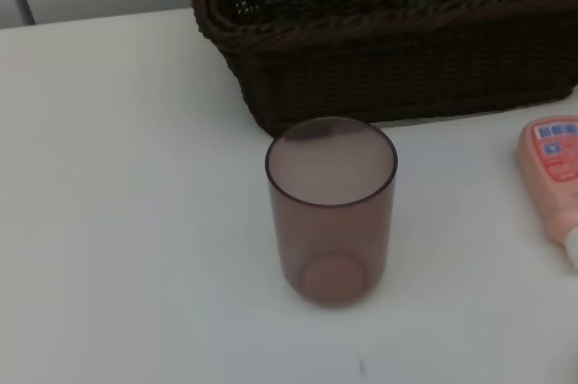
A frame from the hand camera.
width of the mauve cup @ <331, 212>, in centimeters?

I'd estimate 6.2 cm.

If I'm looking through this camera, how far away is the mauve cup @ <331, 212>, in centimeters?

The depth is 35.9 cm.

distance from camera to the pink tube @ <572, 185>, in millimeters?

Estimated at 444 mm.

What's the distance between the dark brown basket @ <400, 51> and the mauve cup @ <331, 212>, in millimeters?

Best guess: 162 mm.

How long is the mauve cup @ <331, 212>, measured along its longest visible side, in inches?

Somewhere around 4.2 in.

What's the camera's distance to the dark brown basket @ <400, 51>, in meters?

About 0.467 m from the camera.

